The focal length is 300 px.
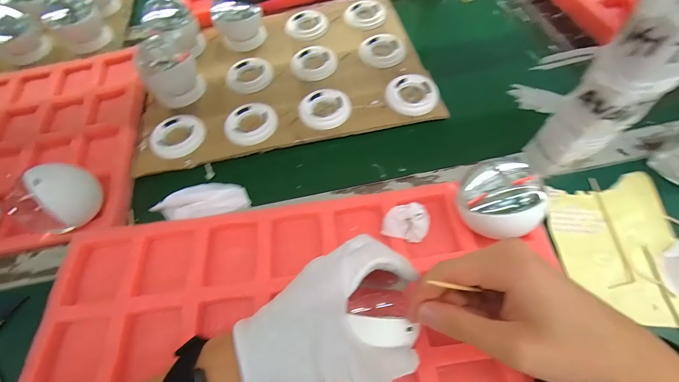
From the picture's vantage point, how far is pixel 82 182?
1.145 ft

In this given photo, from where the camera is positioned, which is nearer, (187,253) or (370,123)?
(187,253)

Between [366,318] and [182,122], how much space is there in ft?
1.21

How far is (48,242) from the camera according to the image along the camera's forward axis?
34.9 centimetres

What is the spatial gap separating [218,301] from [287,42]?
42.3cm

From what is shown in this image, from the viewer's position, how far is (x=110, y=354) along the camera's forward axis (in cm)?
27.8

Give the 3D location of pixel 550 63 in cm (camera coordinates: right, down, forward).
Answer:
(20.6, -12.5, 29.6)

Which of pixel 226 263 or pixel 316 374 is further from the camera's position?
pixel 226 263

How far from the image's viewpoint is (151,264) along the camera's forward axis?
0.31 m

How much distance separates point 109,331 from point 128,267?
2.38 inches

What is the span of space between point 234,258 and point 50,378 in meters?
0.19

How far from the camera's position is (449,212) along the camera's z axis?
326mm

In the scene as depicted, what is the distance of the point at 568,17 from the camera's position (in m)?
0.51

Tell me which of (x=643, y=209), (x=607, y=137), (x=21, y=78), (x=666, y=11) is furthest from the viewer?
(x=21, y=78)

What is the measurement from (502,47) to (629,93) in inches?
14.16

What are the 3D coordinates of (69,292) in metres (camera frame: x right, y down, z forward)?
(-0.271, 0.102, 0.303)

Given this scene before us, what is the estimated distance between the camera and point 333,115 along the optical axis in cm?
42.5

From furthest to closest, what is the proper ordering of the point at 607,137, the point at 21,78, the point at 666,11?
the point at 21,78 → the point at 607,137 → the point at 666,11

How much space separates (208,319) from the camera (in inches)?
11.35

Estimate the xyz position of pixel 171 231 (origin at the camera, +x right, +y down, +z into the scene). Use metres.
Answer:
(-0.184, 0.044, 0.330)

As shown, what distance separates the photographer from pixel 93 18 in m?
0.51

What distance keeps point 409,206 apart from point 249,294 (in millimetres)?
184

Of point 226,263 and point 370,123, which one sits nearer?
point 226,263
